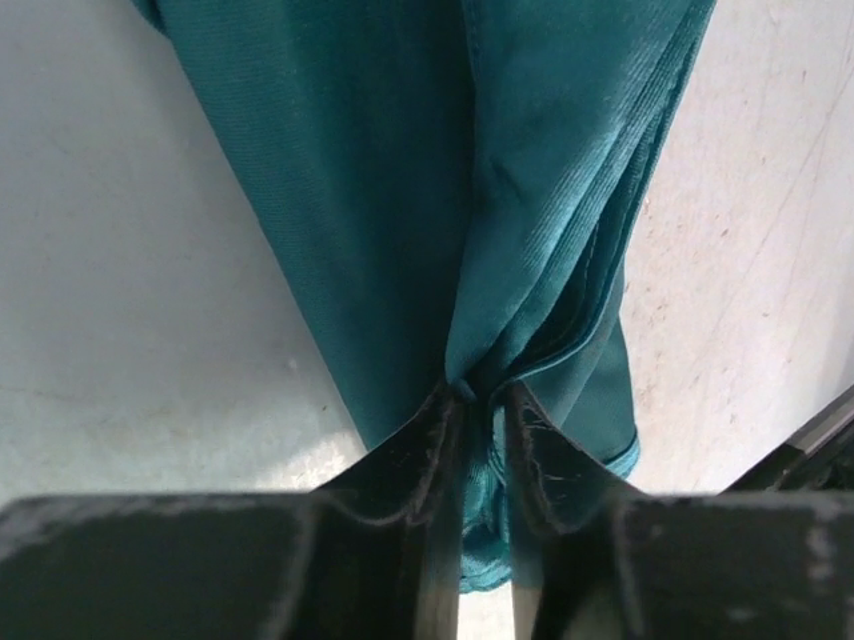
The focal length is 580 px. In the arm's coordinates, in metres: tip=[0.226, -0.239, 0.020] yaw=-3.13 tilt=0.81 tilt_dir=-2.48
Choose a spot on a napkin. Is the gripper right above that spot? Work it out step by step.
Napkin: pixel (458, 174)
Going straight down, the gripper lands at: (453, 370)
Error right in the image ≈ 0.004 m
Error up in the image ≈ 0.054 m
Image right, in the arm's axes = (cos(yaw), sin(yaw)) = (cos(-3.13), sin(-3.13)) = (-1.000, -0.012)
Image up, in the arm's axes = (-sin(yaw), cos(yaw)) = (0.012, -1.000)
Move = error right × image right + error up × image up = 0.004 × (-1.000, -0.012) + 0.054 × (0.012, -1.000) = (-0.003, -0.054) m
Goal = tip + move = (0.226, -0.239) + (-0.003, -0.054) = (0.223, -0.293) m
Distance to move = √((-0.003)² + (-0.054)²) = 0.054 m
Lined up (within 0.02 m)? 0.054 ≥ 0.02, so no
